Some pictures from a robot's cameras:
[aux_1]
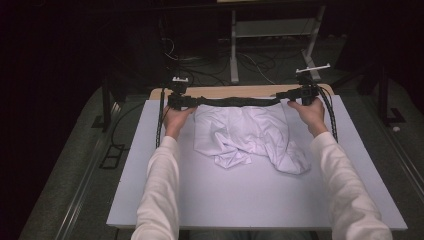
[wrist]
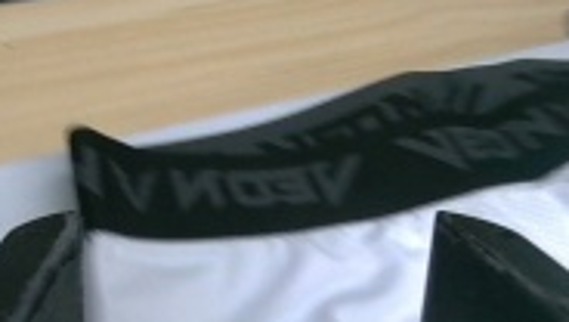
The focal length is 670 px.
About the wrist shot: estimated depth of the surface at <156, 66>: 28.5 cm.
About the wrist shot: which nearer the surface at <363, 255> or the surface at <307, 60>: The surface at <363, 255>.
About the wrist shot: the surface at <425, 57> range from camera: 34.0 cm.
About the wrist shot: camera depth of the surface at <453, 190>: 24.2 cm.
